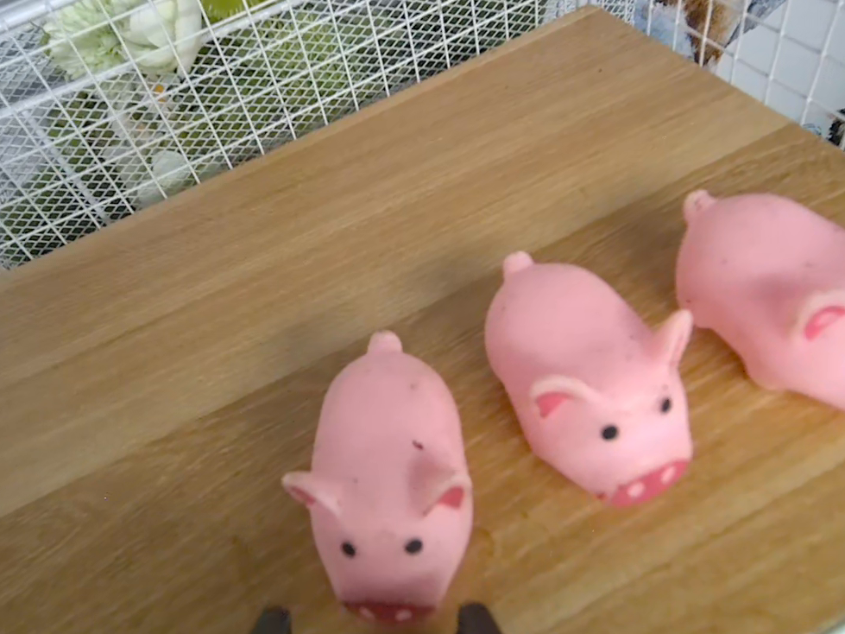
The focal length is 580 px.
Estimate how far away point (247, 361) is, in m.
0.16
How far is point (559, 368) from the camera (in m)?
0.10
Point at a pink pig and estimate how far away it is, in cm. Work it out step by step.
Location: (805, 294)
Edge pixels: (798, 391), (817, 214)
Size in the image = sqrt((817 - 798)^2 + (391 - 214)^2) = 178 px
Actual size: about 3.2 cm
Depth = focal length * actual size / size in the image = 580 * 3.2 / 178 = 10.4 cm
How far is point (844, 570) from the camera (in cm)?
10.0
